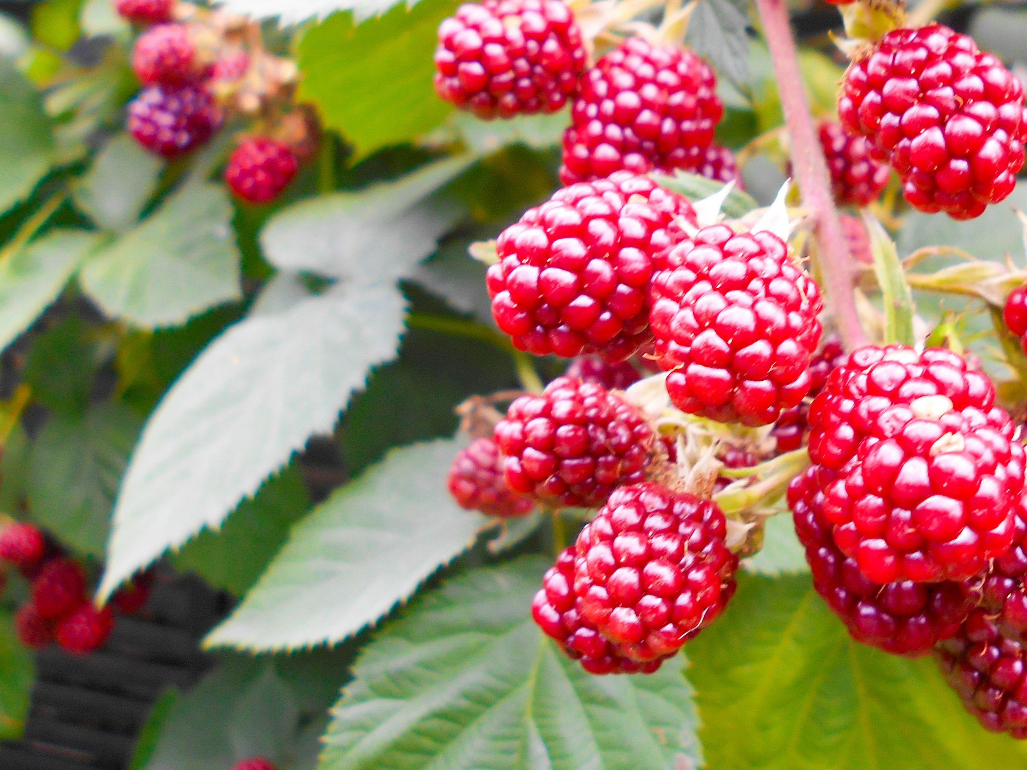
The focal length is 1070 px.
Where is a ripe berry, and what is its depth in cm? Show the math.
Location: (915, 464)
Opposite edges: (877, 348), (953, 580)
Span in pixels = sqrt((953 - 877)**2 + (580 - 348)**2) = 244 px
True span ~ 2.2 cm
Distance = focal length * true span / span in pixels = 1070 * 2.2 / 244 = 9.6 cm
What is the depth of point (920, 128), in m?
0.11
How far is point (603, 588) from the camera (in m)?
0.11
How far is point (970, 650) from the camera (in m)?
0.12
